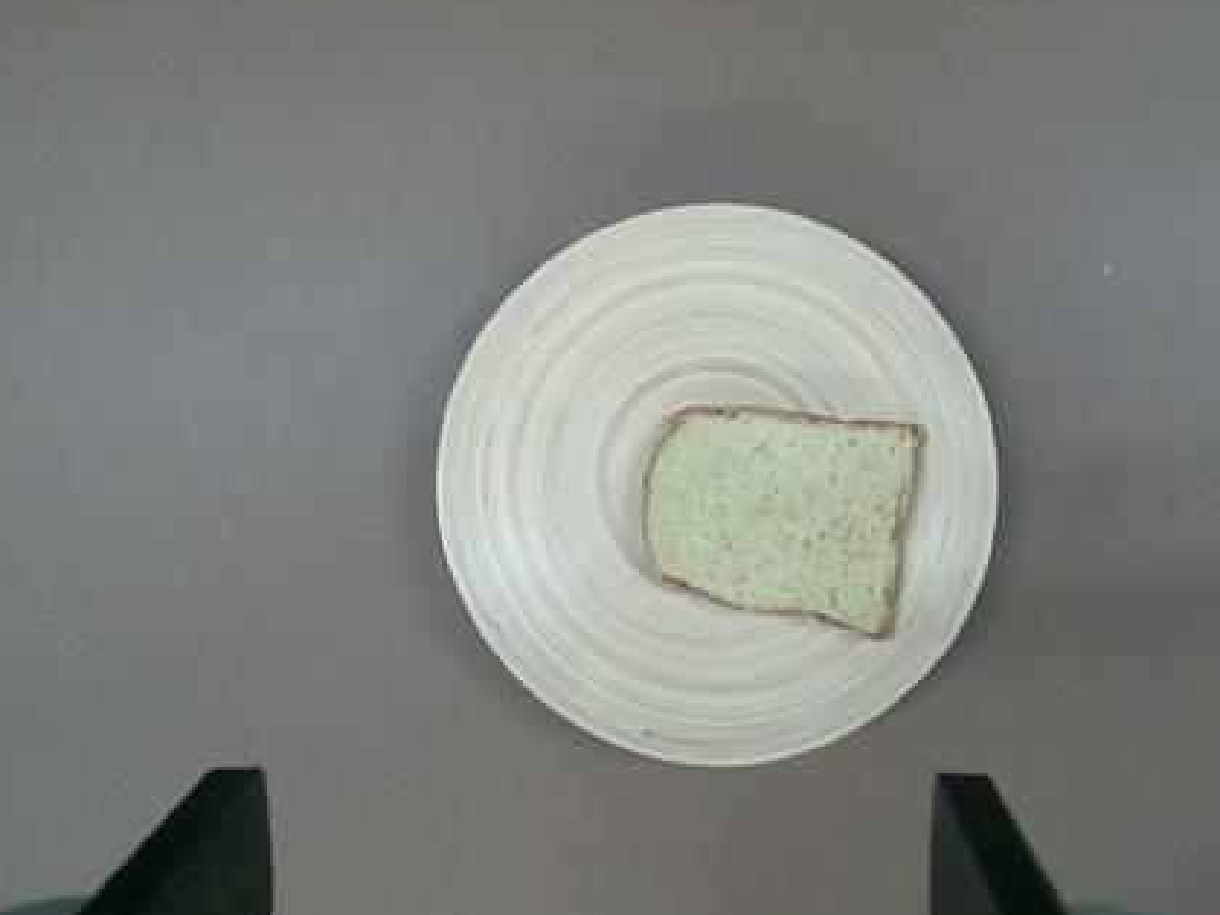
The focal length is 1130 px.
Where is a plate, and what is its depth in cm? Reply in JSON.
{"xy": [672, 312], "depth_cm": 62.2}
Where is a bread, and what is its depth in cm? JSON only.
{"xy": [774, 509], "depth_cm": 61.0}
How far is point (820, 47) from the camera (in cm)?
64.0
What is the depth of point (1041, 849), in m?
0.643
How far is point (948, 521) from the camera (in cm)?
59.8
